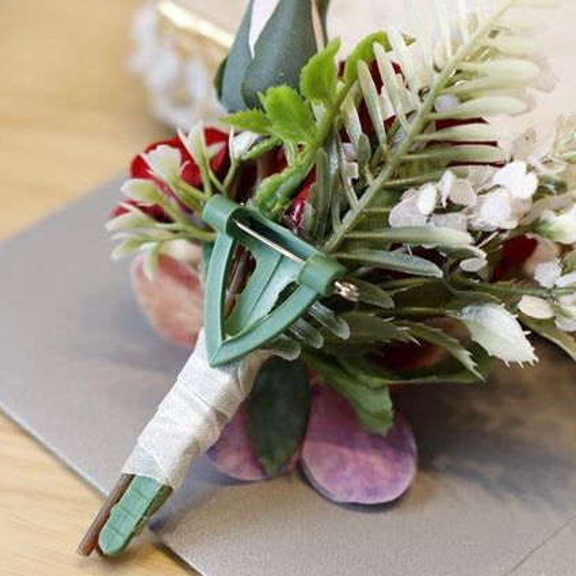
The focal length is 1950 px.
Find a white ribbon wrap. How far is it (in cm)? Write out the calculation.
Position in the image: (191, 415)
Edge pixels: (144, 476), (256, 351)
Apparent span = √((256 − 144)² + (476 − 351)²) = 168 px
Actual span ≈ 3.0 cm
Depth = focal length × actual span ÷ apparent span = 1950 × 3.0 ÷ 168 = 34.8 cm
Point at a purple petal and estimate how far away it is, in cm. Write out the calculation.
Position in the image: (355, 453)
Edge pixels: (309, 422), (407, 488)
Apparent span = √((407 − 309)² + (488 − 422)²) = 118 px
Actual span ≈ 2.3 cm
Depth = focal length × actual span ÷ apparent span = 1950 × 2.3 ÷ 118 = 38.0 cm
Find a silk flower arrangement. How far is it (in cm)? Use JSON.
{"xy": [382, 221], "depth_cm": 34.2}
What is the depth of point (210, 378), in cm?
35.1
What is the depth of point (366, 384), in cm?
36.1
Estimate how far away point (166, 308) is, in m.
0.382
